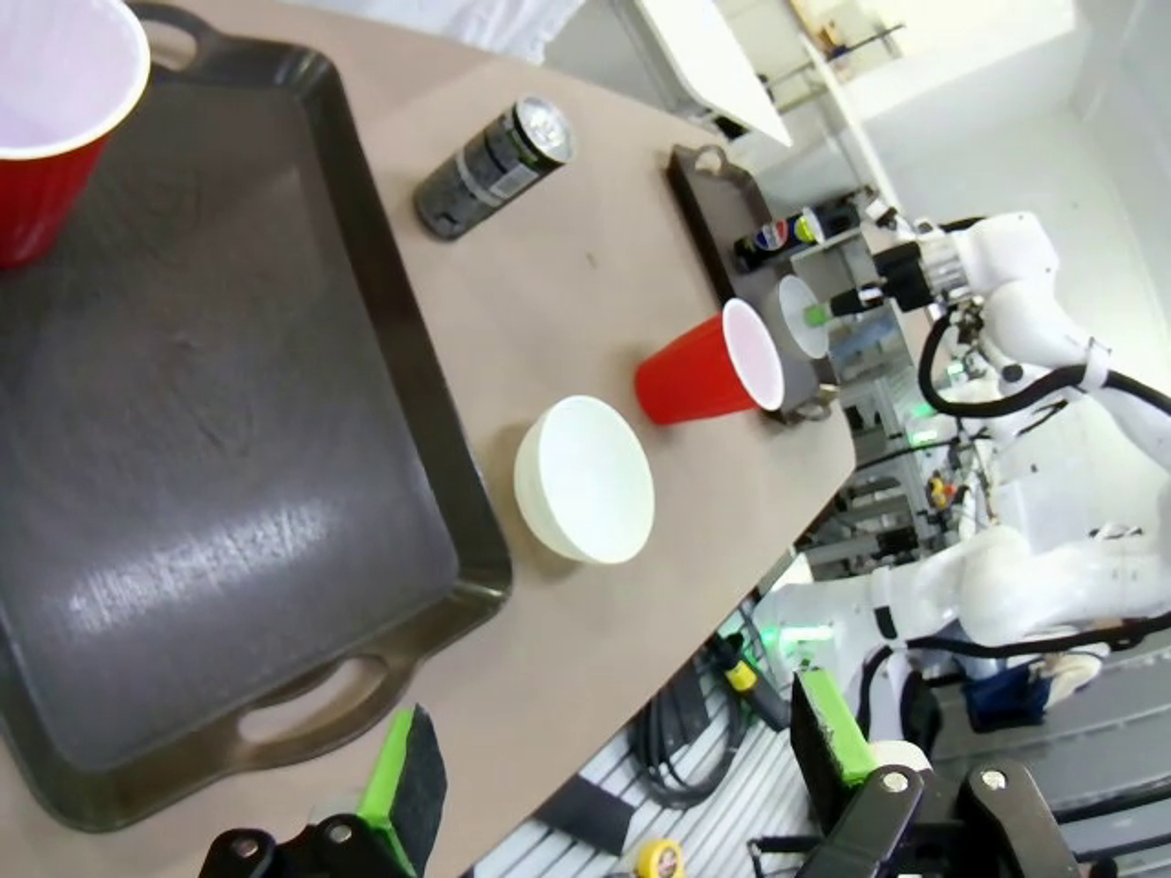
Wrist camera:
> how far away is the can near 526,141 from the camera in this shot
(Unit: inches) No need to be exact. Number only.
15
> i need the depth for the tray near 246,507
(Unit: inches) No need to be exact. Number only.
11
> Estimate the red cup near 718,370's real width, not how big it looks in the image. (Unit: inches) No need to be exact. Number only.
3
